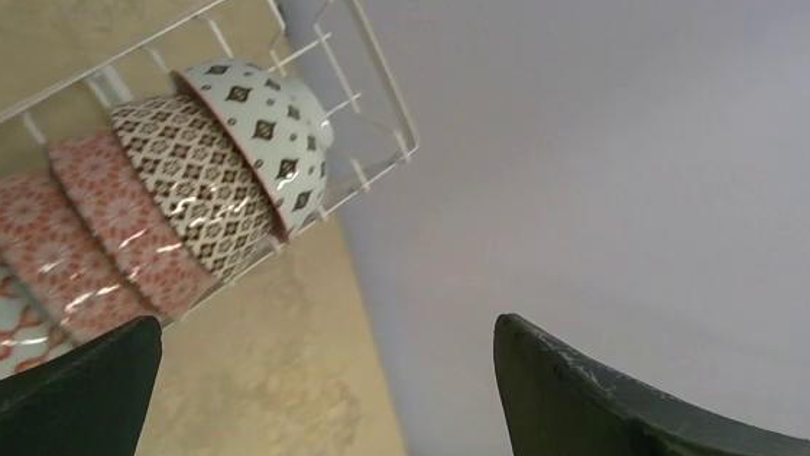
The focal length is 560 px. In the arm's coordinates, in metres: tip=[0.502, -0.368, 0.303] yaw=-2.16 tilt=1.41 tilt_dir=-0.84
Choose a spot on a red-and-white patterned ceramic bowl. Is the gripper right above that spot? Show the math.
Red-and-white patterned ceramic bowl: at (42, 239)
Spot straight below the gripper: left of the image
Gap right in the image ≈ -0.003 m
Gap up in the image ≈ 0.064 m
Image right, in the arm's axes = (cos(yaw), sin(yaw)) = (cos(-2.16), sin(-2.16)) = (-0.556, -0.831)
Image up, in the arm's axes = (-sin(yaw), cos(yaw)) = (0.831, -0.556)
Move = gap right · image right + gap up · image up = -0.003 · (-0.556, -0.831) + 0.064 · (0.831, -0.556) = (0.055, -0.033) m
New position = tip + move = (0.502, -0.368) + (0.055, -0.033) = (0.557, -0.401) m
Length of the move = √(0.055² + (-0.033)²) = 0.064 m
Lined up (within 0.02 m)? 0.064 ≥ 0.02, so no
